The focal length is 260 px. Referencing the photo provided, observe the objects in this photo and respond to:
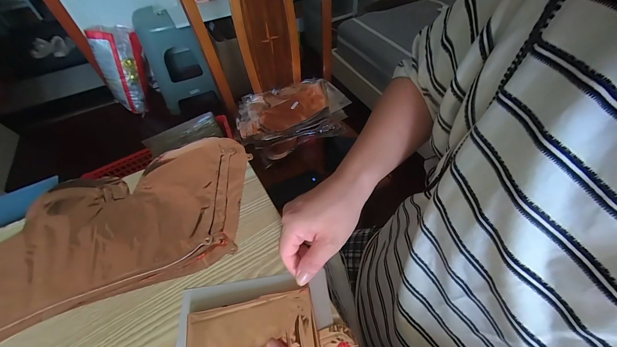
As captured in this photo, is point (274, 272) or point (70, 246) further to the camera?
point (70, 246)

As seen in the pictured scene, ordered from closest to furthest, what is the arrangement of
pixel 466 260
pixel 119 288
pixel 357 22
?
pixel 466 260
pixel 119 288
pixel 357 22

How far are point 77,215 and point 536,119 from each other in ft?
1.74

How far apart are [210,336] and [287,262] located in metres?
0.11

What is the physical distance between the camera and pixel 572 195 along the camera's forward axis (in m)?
0.15

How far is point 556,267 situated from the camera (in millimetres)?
163

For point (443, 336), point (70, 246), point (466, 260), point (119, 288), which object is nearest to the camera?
point (466, 260)

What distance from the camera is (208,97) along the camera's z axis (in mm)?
1873

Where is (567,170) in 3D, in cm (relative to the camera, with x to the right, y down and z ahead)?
(15.2, -0.2, 15.2)

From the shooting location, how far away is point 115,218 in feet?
1.20

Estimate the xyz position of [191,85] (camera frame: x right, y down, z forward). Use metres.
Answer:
(-0.790, -0.597, 1.754)

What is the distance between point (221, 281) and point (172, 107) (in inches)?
72.65

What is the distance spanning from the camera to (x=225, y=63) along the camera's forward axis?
1474 millimetres

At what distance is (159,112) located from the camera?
74.05 inches

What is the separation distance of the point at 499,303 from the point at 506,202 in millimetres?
77

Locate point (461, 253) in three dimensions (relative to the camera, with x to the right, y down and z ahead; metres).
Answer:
(0.126, 0.066, 0.214)

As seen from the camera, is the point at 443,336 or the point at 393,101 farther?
the point at 393,101

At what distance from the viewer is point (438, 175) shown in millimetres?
269

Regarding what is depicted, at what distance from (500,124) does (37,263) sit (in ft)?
1.76

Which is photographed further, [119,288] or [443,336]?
[119,288]

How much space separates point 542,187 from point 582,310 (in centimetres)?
7.4

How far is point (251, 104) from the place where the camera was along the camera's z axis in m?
0.89

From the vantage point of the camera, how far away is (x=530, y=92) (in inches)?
6.61
